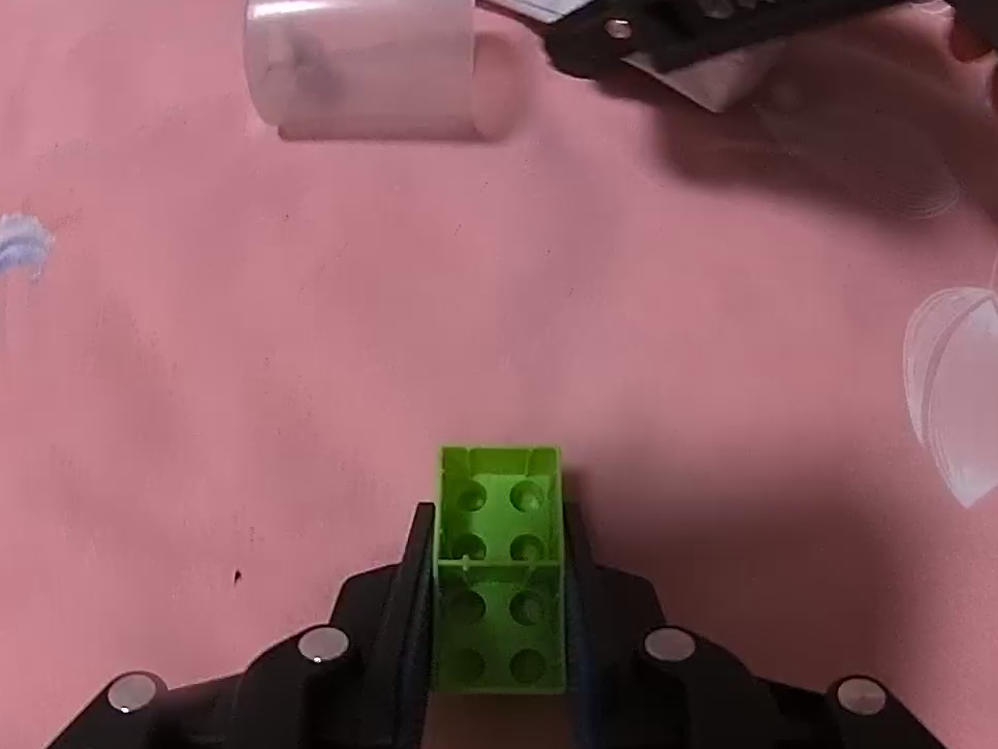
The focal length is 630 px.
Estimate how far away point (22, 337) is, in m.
0.127
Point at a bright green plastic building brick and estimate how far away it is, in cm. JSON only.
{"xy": [498, 571], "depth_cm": 9.6}
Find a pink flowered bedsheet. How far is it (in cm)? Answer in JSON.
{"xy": [185, 325], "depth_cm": 13.1}
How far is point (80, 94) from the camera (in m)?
0.171
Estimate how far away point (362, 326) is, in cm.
13.2
